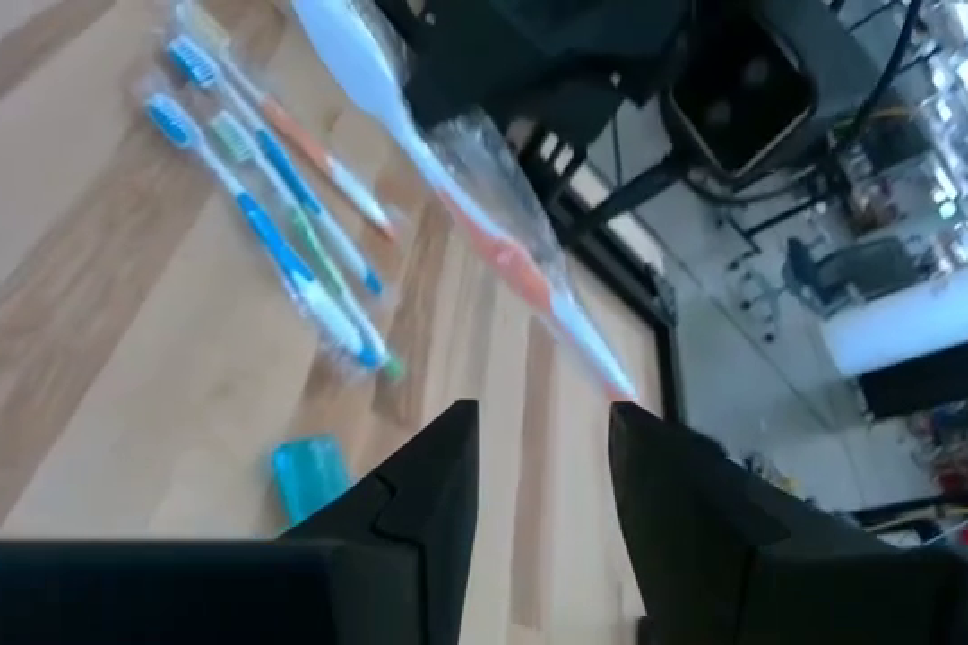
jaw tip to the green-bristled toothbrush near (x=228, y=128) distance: 30.7 centimeters
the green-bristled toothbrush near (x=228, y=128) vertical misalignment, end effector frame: 4.4 centimeters up
